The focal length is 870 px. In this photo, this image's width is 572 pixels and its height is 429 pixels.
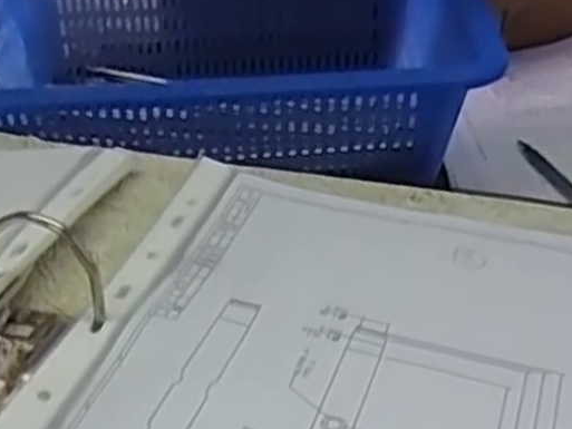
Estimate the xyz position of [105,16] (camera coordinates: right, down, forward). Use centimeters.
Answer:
(-13.9, -15.2, 67.2)

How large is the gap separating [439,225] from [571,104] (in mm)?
323

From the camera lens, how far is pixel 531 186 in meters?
0.56

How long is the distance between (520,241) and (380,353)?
91 millimetres

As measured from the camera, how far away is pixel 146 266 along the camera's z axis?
341mm

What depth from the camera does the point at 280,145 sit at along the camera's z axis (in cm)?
52.1

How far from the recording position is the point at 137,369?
0.29m

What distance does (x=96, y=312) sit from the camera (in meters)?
0.31

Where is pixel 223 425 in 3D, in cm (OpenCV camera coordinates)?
(-2.0, 6.7, 27.3)

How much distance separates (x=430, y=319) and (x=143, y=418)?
0.11 m

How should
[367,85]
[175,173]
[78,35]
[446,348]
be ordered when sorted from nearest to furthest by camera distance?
1. [446,348]
2. [175,173]
3. [367,85]
4. [78,35]

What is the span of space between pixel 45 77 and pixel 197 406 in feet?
1.45

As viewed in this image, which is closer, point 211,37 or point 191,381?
point 191,381

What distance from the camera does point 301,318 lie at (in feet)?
1.04

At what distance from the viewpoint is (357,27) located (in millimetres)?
686

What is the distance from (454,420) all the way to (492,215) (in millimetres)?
126

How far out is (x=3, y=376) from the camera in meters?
0.29

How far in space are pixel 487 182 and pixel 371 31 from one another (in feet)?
0.59

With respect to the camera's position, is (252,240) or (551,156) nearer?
(252,240)

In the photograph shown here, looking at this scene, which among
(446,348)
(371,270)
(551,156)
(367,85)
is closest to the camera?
(446,348)

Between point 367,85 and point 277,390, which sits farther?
point 367,85

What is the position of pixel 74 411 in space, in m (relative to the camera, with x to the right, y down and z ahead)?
(-0.069, 0.064, 0.277)

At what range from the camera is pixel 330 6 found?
2.232ft
